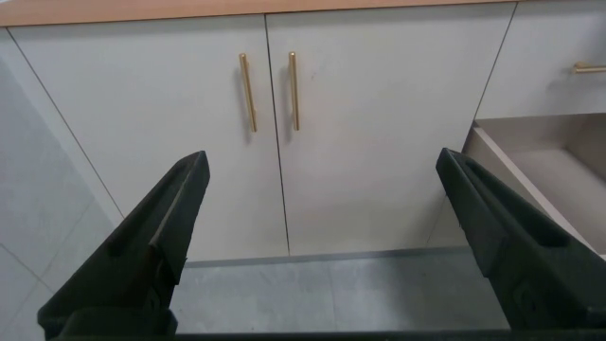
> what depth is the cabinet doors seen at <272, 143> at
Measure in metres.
0.642m
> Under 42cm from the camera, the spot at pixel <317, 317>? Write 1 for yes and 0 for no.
0
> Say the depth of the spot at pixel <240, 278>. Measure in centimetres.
97.6cm
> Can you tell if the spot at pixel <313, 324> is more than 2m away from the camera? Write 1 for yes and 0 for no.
0
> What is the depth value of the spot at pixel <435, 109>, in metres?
0.609m
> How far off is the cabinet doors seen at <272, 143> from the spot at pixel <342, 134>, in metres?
0.145m
